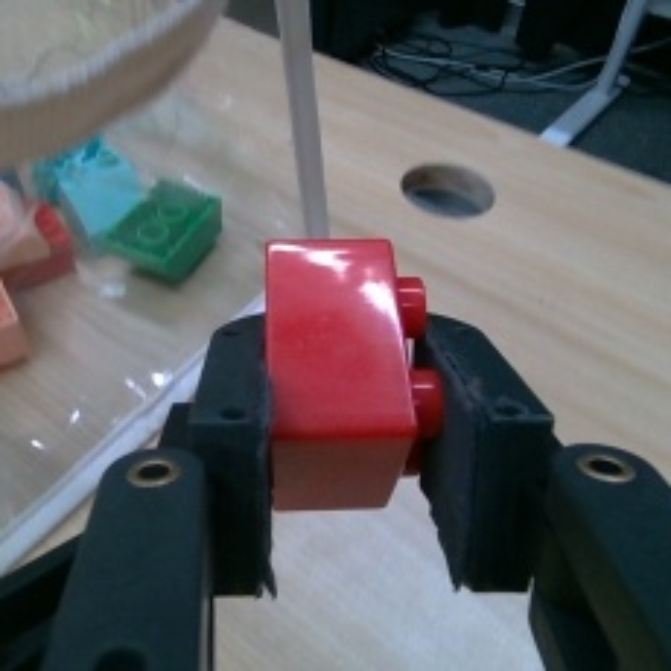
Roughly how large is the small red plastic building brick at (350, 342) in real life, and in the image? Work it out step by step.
Actual span: about 4.2 cm
Opposite edges: (345, 239), (360, 507)
Span in pixels = sqrt((360 - 345)^2 + (507 - 239)^2) = 268 px
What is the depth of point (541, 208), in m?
0.33
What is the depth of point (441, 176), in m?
0.36
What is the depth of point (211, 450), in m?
0.07
